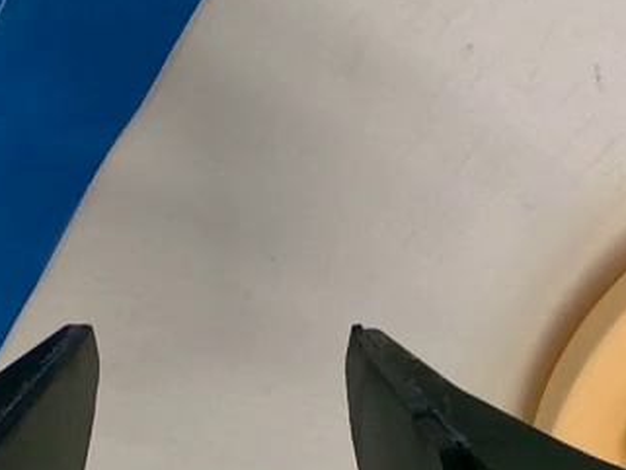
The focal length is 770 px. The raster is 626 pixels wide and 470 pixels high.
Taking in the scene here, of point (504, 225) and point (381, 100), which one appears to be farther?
point (504, 225)

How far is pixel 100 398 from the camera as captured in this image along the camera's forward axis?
234 mm

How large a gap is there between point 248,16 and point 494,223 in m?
0.118

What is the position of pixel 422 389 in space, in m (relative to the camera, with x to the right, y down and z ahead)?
(0.015, 0.021, 0.108)

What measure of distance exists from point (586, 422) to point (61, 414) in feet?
0.910

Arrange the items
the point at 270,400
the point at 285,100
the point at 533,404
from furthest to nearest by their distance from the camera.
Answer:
the point at 533,404
the point at 270,400
the point at 285,100

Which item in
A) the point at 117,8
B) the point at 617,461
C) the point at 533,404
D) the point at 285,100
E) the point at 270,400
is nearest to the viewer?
the point at 117,8

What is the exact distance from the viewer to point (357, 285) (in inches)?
10.19

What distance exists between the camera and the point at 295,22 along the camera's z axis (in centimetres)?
21.0

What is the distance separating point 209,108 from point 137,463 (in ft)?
0.401

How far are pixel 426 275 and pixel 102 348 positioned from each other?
11.2 centimetres

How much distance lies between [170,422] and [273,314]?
49 millimetres

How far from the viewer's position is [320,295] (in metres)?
0.254

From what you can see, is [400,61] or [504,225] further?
[504,225]

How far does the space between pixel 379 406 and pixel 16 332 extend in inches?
5.26

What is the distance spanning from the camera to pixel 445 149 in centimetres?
25.0

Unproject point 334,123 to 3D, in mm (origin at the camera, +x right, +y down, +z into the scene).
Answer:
(6, -33, 229)

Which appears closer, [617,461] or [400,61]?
[400,61]

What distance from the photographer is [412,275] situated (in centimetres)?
26.7

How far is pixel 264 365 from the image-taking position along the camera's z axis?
25.6 centimetres

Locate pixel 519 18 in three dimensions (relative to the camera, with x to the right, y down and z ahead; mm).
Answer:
(62, -66, 241)

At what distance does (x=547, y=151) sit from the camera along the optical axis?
10.60 inches

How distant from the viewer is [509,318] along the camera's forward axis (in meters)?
0.297
